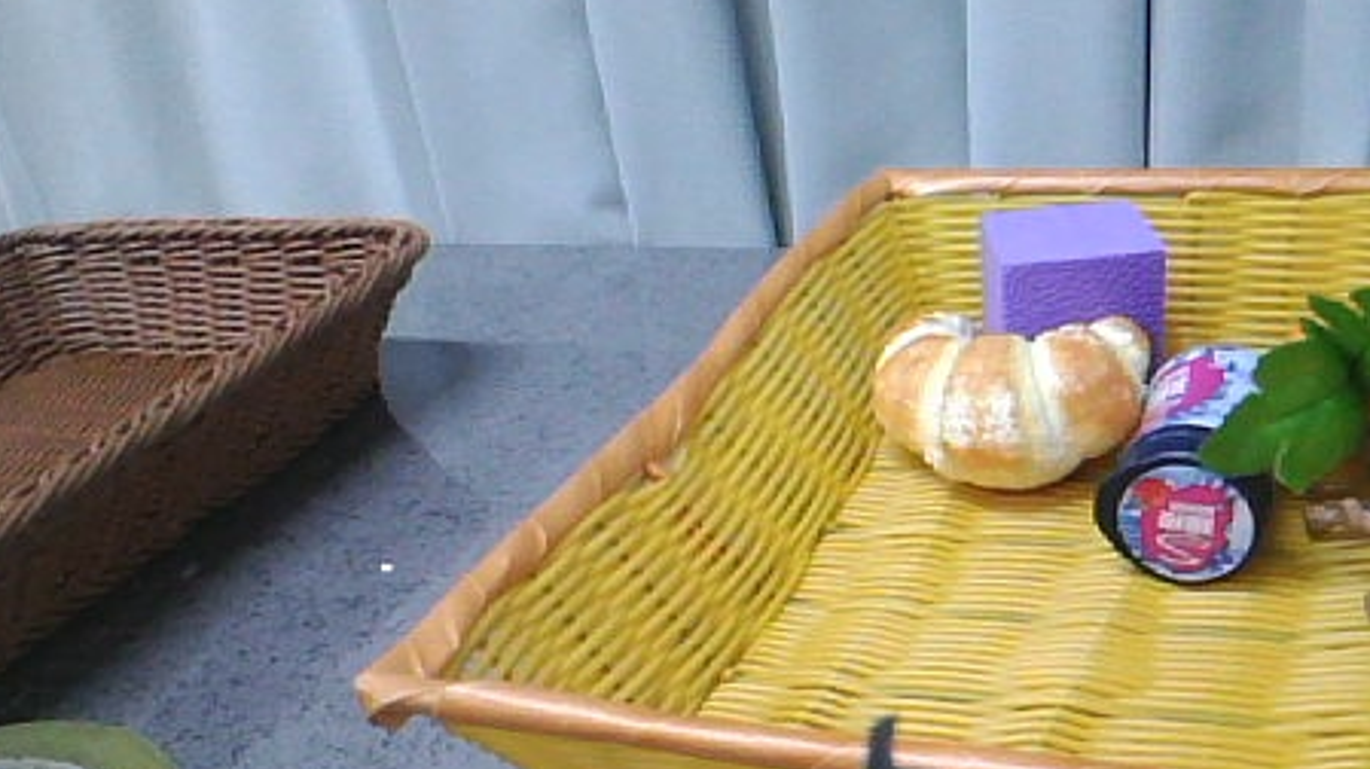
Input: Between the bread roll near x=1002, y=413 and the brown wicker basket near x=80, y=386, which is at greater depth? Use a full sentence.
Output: In terms of distance to the camera, between the bread roll near x=1002, y=413 and the brown wicker basket near x=80, y=386 the larger belongs to the brown wicker basket.
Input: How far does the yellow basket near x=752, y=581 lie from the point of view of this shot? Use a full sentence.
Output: In this image, the depth of the yellow basket near x=752, y=581 is roughly 46.6 centimetres.
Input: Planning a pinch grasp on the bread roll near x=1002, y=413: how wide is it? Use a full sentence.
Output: Width-wise, the bread roll near x=1002, y=413 comes in at 5.2 centimetres.
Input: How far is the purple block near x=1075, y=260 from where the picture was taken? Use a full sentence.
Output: In camera coordinates, the purple block near x=1075, y=260 has a depth of 52.8 centimetres.
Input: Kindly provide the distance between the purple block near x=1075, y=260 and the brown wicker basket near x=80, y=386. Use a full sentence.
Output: distance from the purple block near x=1075, y=260 to the brown wicker basket near x=80, y=386 is roughly 45.3 centimetres
